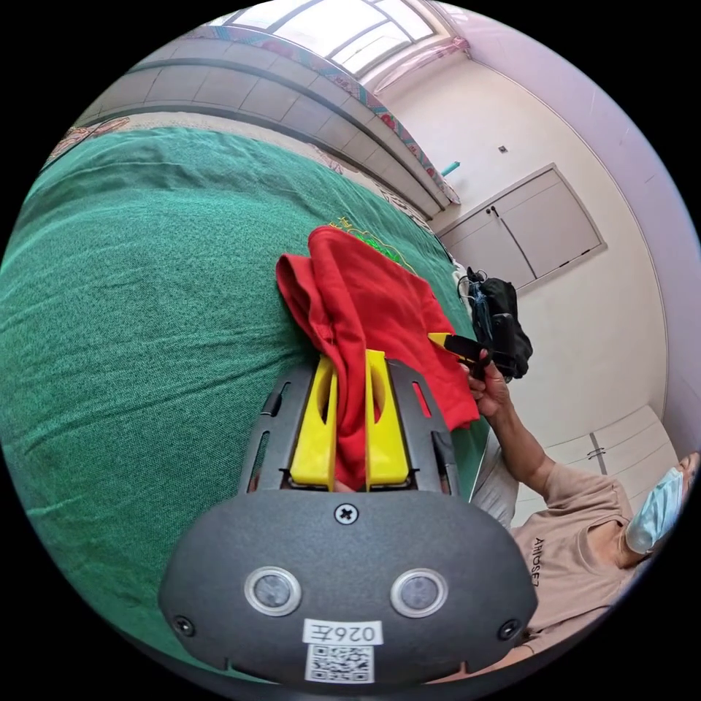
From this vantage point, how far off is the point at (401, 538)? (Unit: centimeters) ~3.9 cm
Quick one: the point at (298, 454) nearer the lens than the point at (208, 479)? Yes
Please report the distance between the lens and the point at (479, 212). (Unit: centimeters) ~184.0 cm
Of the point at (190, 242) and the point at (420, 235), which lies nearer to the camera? The point at (190, 242)
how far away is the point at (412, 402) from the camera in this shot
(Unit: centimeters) ~8.9 cm
